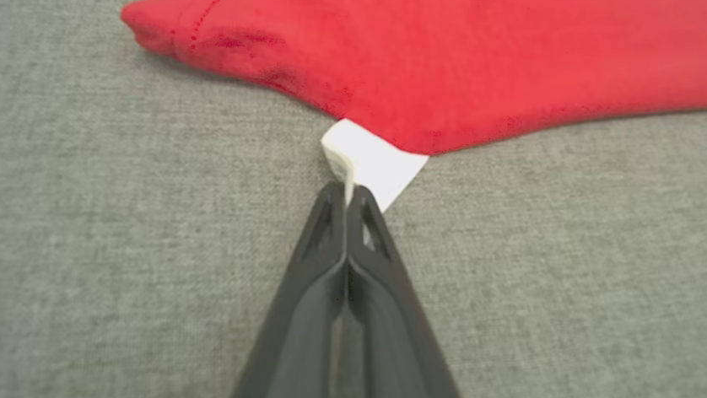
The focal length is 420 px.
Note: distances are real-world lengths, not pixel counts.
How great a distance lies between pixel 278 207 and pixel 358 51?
0.053 m

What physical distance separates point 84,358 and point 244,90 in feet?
0.227

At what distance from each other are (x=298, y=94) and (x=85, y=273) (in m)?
0.065

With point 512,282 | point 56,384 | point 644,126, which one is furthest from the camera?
point 644,126

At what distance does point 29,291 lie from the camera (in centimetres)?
7.3

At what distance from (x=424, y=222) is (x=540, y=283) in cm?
2.9

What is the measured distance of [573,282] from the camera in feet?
0.316

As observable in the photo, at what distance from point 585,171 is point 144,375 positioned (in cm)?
11.3

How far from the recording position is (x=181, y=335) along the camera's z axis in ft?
0.248

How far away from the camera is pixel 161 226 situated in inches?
3.27

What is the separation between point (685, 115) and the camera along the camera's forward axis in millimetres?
135

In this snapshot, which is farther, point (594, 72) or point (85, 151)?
point (594, 72)

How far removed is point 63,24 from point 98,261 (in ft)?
0.230

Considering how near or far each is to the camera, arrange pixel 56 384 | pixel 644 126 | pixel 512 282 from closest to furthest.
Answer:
pixel 56 384 → pixel 512 282 → pixel 644 126

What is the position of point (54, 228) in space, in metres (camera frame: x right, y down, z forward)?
(-0.060, 0.006, 0.079)

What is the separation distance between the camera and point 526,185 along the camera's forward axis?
0.106m

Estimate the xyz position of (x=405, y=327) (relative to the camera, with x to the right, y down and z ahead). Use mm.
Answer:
(8, 20, 67)

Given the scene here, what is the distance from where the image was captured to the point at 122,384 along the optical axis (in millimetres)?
70

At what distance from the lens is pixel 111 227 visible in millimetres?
81

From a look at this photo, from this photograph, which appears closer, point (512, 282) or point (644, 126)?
point (512, 282)

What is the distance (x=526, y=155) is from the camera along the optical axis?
0.112 meters

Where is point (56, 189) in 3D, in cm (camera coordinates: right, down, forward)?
(-6.2, -0.2, 8.2)

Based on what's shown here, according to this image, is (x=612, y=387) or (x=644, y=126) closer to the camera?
(x=612, y=387)
